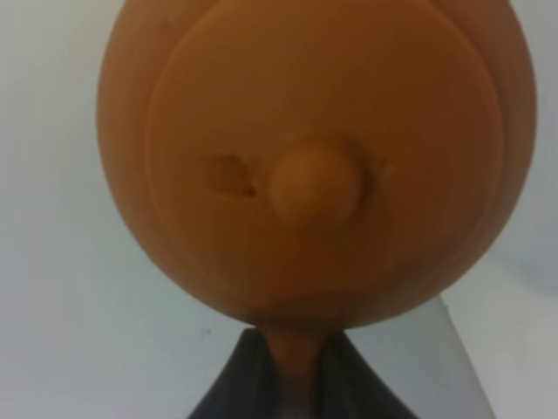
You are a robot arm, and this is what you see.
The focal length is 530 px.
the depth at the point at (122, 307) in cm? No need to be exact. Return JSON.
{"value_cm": 23}
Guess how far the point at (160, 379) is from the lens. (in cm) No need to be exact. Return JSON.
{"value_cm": 25}
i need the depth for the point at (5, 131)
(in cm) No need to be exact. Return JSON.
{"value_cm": 20}
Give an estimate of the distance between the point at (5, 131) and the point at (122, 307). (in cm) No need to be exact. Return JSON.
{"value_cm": 9}
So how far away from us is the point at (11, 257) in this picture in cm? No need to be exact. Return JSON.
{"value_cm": 22}
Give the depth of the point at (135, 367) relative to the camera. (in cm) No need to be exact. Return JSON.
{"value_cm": 24}
